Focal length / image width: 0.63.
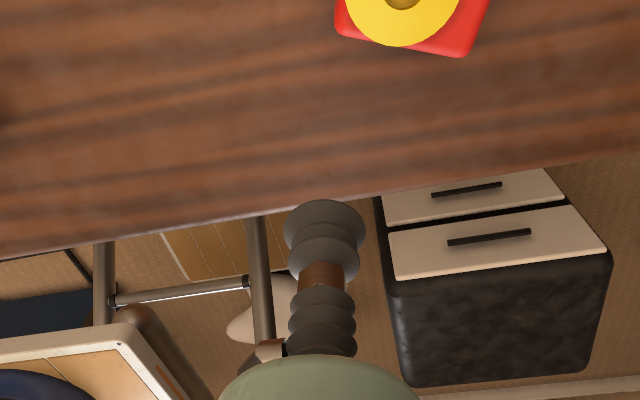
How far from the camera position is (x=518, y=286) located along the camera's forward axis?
0.904 metres

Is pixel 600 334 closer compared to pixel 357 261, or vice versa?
pixel 357 261

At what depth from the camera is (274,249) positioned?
147.6 cm

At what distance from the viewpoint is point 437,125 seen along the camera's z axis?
19.31 inches

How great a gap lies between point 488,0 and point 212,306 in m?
1.783

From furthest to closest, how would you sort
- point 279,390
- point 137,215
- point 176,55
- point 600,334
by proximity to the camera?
point 600,334
point 137,215
point 176,55
point 279,390

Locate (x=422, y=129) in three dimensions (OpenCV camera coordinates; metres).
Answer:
(0.123, -0.085, 0.494)

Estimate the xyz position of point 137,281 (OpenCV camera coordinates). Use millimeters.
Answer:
(-796, 356, 1795)

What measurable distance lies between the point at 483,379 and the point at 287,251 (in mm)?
733

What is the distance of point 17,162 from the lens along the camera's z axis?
21.03 inches

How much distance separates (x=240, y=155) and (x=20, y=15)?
26.8cm

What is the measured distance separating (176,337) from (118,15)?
1883 mm

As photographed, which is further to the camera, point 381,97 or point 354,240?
point 381,97

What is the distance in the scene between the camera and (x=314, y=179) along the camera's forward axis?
539mm

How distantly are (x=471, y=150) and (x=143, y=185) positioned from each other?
428mm

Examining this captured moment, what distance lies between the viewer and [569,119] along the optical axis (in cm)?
48.2

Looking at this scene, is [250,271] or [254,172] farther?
[250,271]

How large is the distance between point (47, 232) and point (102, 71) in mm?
285

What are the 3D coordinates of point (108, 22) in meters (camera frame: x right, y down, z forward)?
(-0.222, -0.186, 0.431)

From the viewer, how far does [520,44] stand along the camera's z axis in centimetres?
43.5

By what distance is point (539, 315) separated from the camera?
3.145ft

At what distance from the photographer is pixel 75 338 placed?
454 millimetres

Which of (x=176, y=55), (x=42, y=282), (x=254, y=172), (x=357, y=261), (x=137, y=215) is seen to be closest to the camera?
(x=357, y=261)
